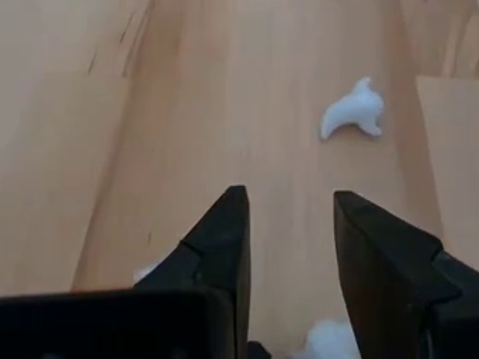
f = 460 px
Say whether the arm needs to shift left or right to align with the white trinket. Right.
After a 20 centimetres push forward along its pointing axis, is the end effector still shy of the white trinket? Nope.
